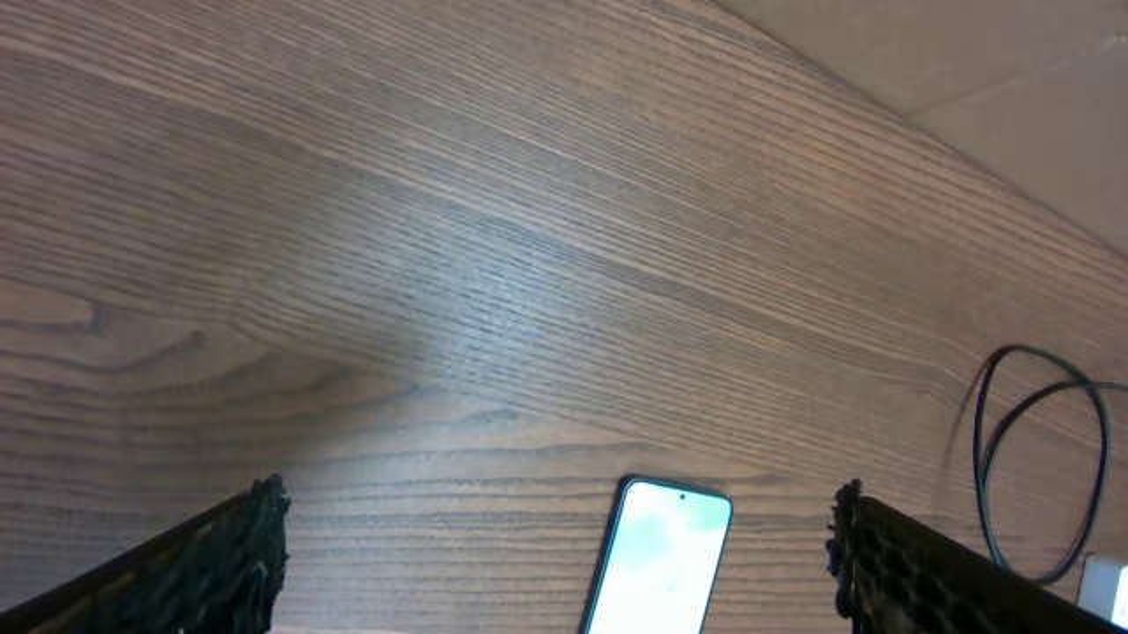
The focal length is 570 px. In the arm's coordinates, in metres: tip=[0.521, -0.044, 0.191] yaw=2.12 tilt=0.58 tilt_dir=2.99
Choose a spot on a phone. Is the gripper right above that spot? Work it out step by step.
Phone: at (672, 518)
Spot straight below the gripper: (405, 378)
Offset right in the image ≈ 0.145 m
Offset up in the image ≈ -0.084 m
Image right, in the arm's axes = (cos(yaw), sin(yaw)) = (cos(2.12), sin(2.12)) = (-0.522, 0.853)
Image up, in the arm's axes = (-sin(yaw), cos(yaw)) = (-0.853, -0.522)
Move = offset right × image right + offset up × image up = 0.145 × (-0.522, 0.853) + (-0.084) × (-0.853, -0.522) = (-0.004, 0.168) m
Target = tip + move = (0.521, -0.044) + (-0.004, 0.168) = (0.517, 0.124) m
Distance to move = √((-0.004)² + 0.168²) = 0.168 m
Lined up (within 0.02 m)? 0.168 ≥ 0.02, so no
